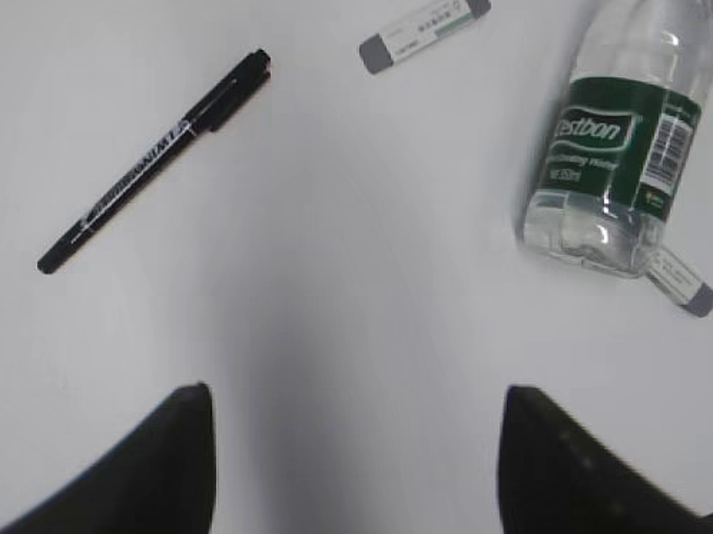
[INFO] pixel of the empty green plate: empty green plate not visible
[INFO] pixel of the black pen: [155, 162]
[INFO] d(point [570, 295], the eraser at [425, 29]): 15 cm
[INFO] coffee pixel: no coffee in this image
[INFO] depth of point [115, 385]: 33 cm
